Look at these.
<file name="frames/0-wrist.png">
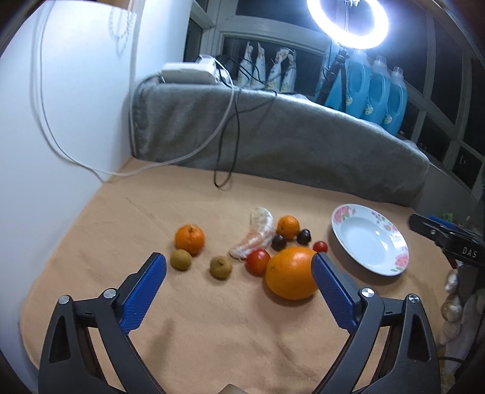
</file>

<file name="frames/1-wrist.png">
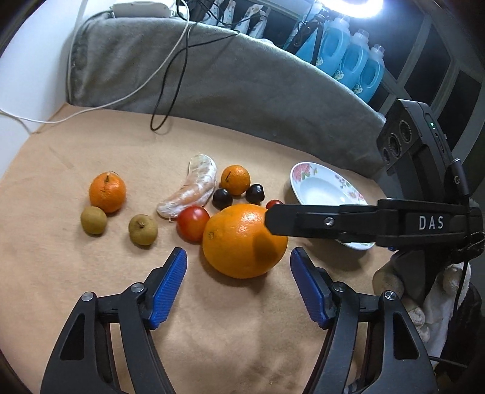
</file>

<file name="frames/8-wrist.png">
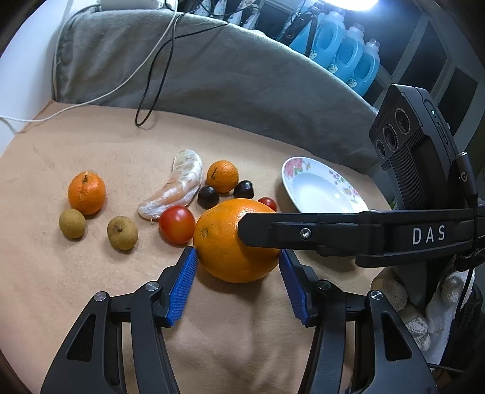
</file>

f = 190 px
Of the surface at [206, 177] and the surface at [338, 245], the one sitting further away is the surface at [206, 177].
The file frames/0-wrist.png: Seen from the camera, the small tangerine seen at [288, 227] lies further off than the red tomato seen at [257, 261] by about 2 in.
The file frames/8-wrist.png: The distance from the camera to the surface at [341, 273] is 8 in.
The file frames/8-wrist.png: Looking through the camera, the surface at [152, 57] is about 8 in away.
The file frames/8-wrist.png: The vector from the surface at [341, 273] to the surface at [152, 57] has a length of 17 in.
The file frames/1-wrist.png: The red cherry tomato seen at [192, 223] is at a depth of 6 in.
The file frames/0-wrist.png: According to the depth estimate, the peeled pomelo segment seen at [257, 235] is 10 in from the camera.
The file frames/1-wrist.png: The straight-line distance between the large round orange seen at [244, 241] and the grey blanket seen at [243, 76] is 11 in.
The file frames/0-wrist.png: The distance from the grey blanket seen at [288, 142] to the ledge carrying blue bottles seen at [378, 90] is 20 in.
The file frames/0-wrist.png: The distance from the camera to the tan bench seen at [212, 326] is 6 in.
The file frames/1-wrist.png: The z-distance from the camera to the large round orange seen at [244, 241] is 5 in.
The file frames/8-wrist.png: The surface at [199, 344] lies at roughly 4 in from the camera.
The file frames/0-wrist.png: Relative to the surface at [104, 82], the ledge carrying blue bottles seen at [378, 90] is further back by 9 in.
